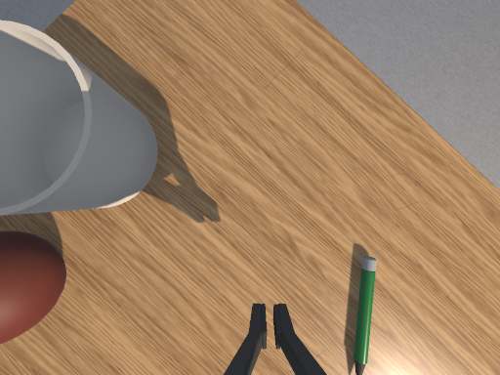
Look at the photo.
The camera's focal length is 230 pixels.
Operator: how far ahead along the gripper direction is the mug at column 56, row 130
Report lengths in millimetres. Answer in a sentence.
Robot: The along-axis distance from the fingertips to the mug at column 56, row 130 works out to 75 millimetres.
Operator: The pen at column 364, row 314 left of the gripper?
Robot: no
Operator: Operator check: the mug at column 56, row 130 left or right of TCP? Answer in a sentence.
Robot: The mug at column 56, row 130 lies to the gripper's left.
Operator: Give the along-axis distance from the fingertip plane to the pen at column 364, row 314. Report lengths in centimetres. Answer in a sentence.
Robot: Looking down the gripper's axis, the fingertips are behind the pen at column 364, row 314 by 3.2 centimetres.
